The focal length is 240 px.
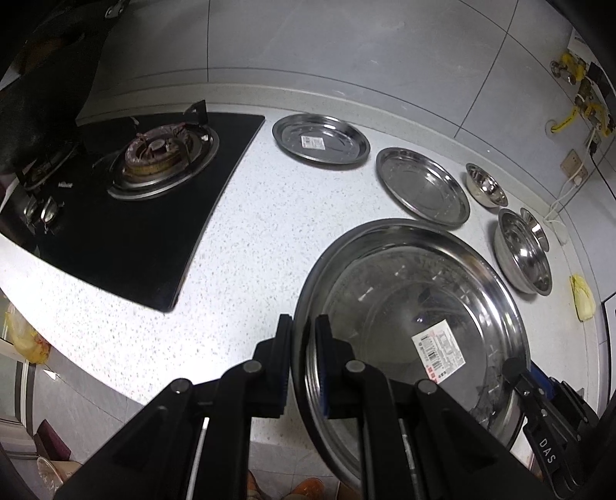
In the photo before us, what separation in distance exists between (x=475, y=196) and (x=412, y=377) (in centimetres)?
44.1

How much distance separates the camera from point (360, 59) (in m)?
0.335

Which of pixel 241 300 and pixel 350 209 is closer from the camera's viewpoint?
pixel 241 300

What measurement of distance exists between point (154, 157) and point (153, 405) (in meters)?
0.349

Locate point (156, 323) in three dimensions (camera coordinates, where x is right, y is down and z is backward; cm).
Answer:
(-14.7, 6.4, -19.5)

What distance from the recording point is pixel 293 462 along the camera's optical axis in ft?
0.501

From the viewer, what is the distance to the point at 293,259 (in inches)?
10.14

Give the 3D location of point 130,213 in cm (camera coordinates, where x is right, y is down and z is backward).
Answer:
(-23.1, -6.1, -24.8)

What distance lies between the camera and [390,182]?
0.352m

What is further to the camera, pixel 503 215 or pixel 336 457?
pixel 503 215

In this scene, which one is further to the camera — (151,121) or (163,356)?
(151,121)

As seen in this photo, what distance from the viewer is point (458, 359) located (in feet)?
0.450

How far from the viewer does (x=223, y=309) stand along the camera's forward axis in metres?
0.217

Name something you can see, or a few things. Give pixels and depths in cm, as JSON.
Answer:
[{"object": "speckled tabletop", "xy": [270, 231], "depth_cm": 27.2}]

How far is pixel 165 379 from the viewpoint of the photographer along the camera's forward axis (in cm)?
17.0

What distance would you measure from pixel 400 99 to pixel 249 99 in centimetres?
33.1

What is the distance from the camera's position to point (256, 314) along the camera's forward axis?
0.723 ft

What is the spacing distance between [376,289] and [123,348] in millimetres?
242
